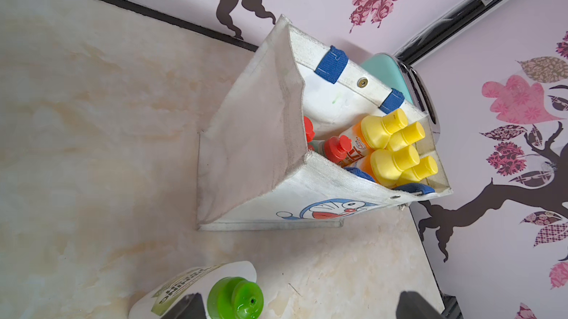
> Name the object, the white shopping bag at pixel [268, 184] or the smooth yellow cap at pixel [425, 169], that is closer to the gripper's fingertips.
white shopping bag
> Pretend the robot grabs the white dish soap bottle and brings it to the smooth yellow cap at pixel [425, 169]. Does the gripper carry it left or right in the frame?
right
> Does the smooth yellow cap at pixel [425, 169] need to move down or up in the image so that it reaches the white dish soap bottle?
down
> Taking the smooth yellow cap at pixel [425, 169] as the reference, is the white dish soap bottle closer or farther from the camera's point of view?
closer
